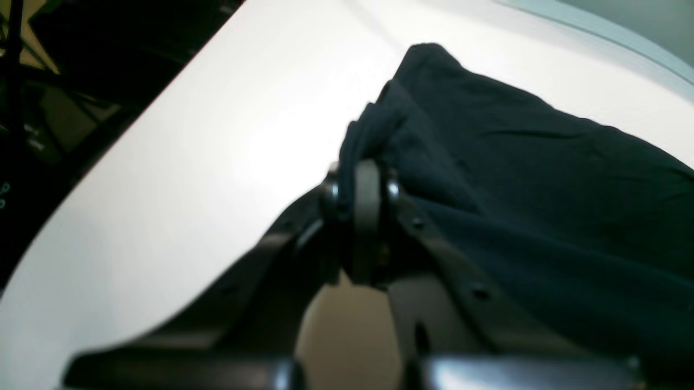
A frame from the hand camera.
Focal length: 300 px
the point at (x=190, y=93) depth value = 0.341 m
depth of the point at (x=212, y=66) = 0.368 m
depth order the point at (x=129, y=308) vs the point at (x=604, y=210) - farther = the point at (x=604, y=210)
the point at (x=294, y=114) vs the point at (x=614, y=225) nearer camera = the point at (x=614, y=225)
the point at (x=263, y=189) camera depth = 0.278 m
d(the point at (x=604, y=210), the point at (x=263, y=189)) = 0.302 m
line length the point at (x=294, y=114) to the point at (x=190, y=93) = 0.126 m
